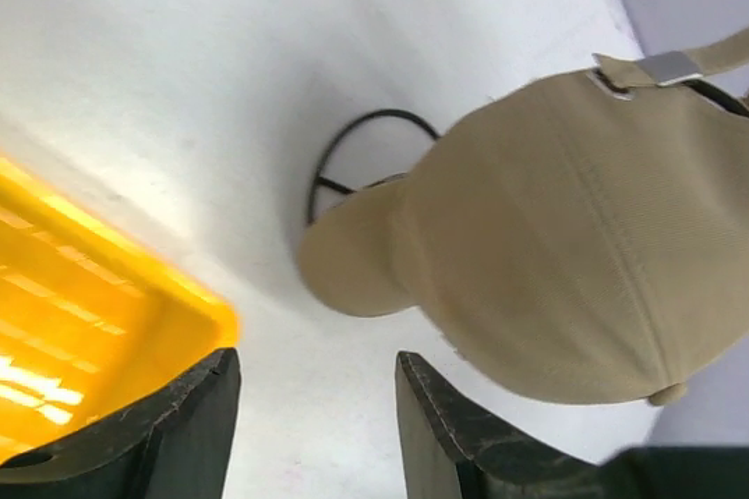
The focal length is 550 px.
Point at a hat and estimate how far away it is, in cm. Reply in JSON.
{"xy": [589, 234], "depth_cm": 20.0}
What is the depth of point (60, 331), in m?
0.296
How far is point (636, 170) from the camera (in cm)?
19.9
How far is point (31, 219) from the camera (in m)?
0.272
